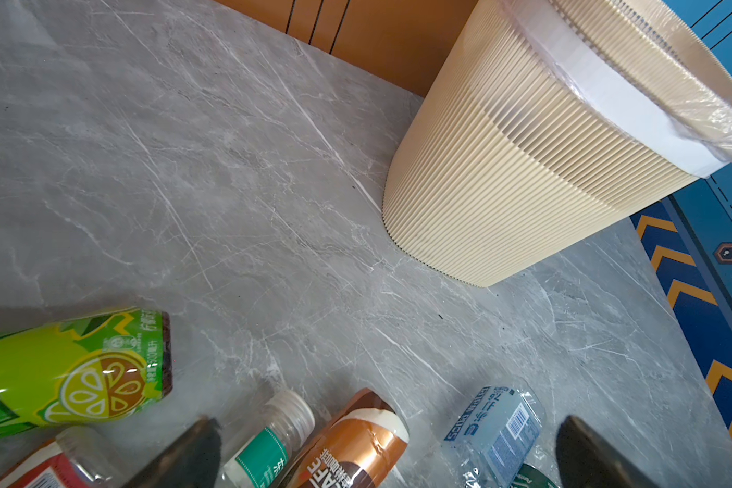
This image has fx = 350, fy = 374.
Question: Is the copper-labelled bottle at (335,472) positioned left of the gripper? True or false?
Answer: true

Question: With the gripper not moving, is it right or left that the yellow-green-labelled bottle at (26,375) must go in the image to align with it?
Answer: right

